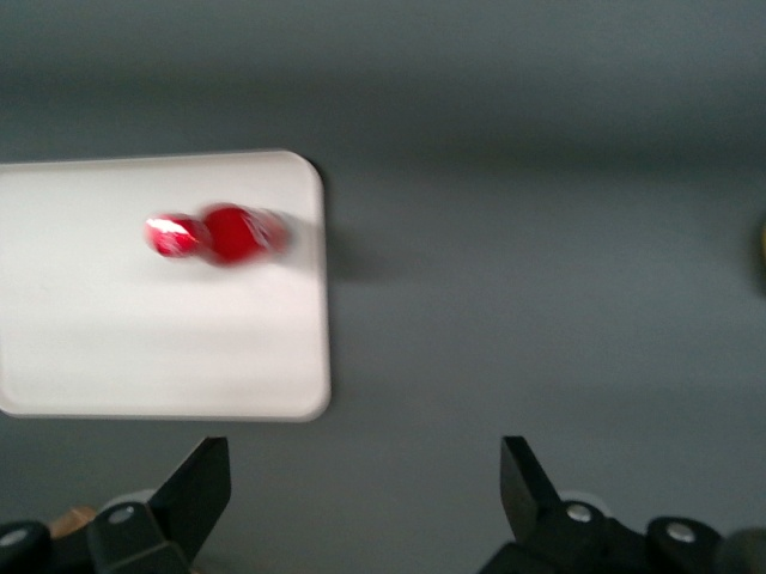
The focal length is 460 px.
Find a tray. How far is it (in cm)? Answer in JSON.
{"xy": [145, 347], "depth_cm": 48.1}
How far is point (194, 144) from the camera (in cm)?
45.8
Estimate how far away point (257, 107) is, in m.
0.451
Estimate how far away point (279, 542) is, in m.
0.491
